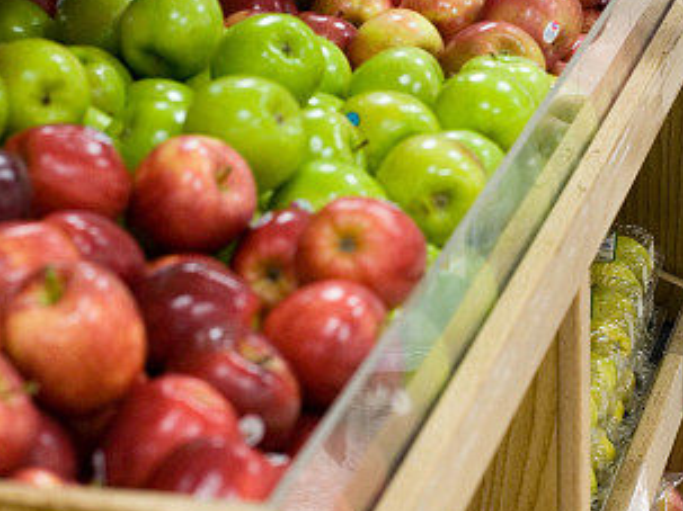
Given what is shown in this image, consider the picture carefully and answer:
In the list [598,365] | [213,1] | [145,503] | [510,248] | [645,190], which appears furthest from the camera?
[645,190]

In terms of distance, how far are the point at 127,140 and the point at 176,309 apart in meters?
0.40

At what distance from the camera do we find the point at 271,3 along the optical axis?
210cm

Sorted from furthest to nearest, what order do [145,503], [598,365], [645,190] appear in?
[645,190] → [598,365] → [145,503]

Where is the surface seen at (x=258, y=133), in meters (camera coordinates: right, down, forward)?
(-0.07, -0.10, 1.60)

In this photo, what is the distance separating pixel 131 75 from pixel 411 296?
0.66 meters

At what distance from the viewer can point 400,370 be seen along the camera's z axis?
1300 mm

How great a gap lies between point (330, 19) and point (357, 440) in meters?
0.94

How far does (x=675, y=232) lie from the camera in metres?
2.83

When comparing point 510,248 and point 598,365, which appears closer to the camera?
point 510,248

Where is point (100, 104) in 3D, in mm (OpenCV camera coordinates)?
(-224, -141, 1744)

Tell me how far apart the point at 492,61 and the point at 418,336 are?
2.15 feet

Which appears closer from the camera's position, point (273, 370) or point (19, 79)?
point (273, 370)

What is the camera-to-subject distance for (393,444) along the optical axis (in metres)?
1.31

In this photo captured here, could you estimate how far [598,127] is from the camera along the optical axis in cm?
188

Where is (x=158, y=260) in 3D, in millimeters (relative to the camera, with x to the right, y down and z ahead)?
(-143, 3, 1475)

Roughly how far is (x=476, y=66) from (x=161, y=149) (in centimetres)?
51

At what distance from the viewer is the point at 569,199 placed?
5.59 feet

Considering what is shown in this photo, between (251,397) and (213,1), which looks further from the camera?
(213,1)

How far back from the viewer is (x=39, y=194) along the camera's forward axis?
4.73 feet

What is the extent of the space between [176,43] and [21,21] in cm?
17

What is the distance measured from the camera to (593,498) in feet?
7.42

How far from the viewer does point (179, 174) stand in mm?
1471
